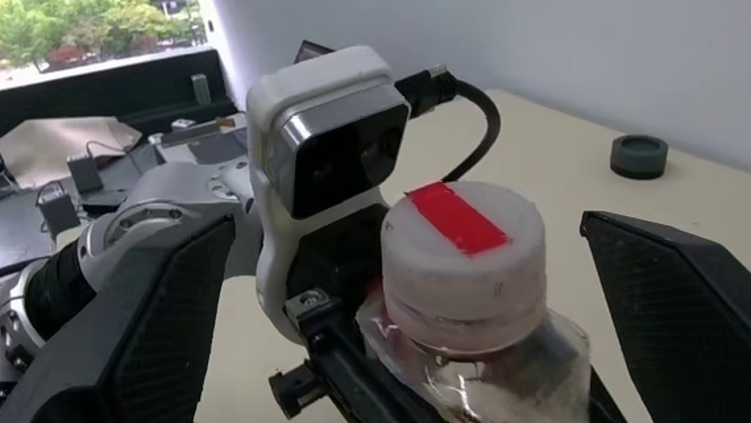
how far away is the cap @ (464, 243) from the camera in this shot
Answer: Close to 107 mm.
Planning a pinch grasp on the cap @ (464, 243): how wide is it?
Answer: Just about 34 mm.
